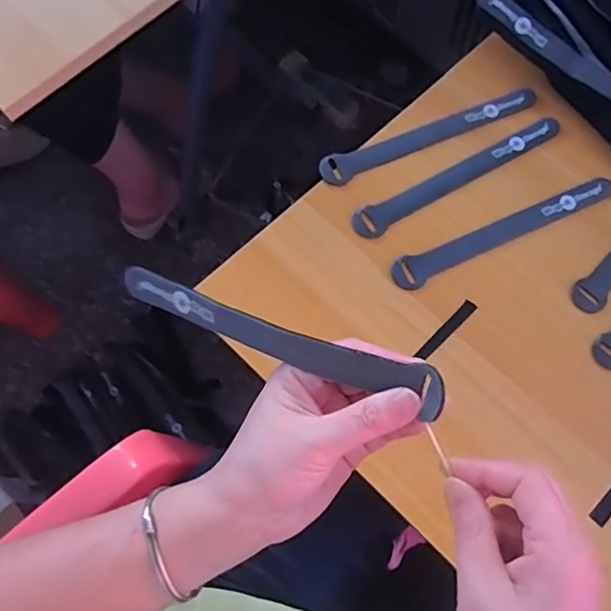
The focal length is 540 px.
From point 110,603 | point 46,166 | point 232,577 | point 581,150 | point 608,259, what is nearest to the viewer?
point 110,603

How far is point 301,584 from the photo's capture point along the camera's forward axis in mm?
384

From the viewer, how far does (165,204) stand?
89.1 centimetres

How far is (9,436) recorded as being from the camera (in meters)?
0.804

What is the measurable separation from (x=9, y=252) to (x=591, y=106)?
955 mm

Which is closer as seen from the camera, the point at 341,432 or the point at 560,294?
the point at 341,432

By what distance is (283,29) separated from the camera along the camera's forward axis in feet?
3.893

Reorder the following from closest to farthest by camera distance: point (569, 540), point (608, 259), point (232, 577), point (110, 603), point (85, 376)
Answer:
1. point (569, 540)
2. point (110, 603)
3. point (232, 577)
4. point (608, 259)
5. point (85, 376)

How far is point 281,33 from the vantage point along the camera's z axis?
46.89 inches

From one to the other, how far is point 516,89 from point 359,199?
18.8 cm

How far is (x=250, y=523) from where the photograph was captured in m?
0.253

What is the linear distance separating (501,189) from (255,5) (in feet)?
2.994

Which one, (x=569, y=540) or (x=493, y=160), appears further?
(x=493, y=160)

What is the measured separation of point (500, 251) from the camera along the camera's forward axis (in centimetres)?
41.5

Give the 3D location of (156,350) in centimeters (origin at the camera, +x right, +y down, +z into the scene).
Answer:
(-22.4, 7.1, 84.7)

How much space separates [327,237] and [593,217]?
22.1cm

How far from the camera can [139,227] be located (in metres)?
0.900

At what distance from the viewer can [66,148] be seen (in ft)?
3.538

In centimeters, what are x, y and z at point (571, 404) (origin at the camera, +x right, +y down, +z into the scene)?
(19.2, 7.1, 36.7)

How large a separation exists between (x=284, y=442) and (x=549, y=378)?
224 millimetres

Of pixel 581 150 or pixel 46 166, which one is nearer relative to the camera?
pixel 581 150

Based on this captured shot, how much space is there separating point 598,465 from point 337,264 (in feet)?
0.781

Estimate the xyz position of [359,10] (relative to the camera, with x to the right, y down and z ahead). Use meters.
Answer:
(0.114, -0.592, 1.134)
